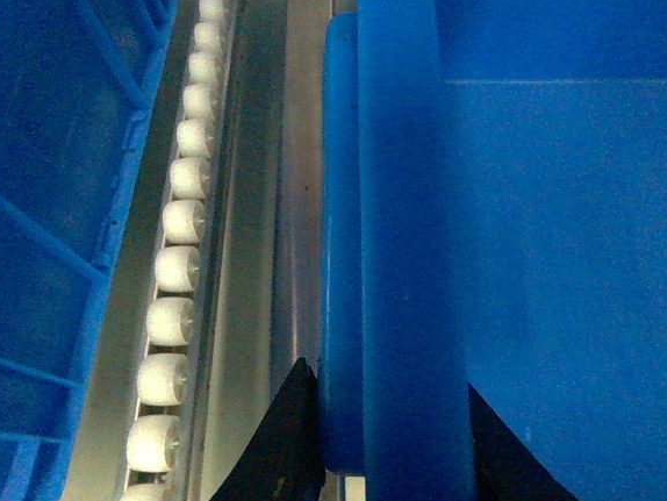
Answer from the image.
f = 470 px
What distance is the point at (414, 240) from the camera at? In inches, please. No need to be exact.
3 in or so.
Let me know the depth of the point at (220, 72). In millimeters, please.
383 mm, roughly.
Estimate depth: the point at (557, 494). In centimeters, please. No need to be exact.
It's roughly 6 cm from the lens.
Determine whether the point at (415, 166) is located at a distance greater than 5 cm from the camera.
Yep.
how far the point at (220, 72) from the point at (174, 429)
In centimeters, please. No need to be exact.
About 27 cm, straight-line.
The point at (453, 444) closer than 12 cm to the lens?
Yep.
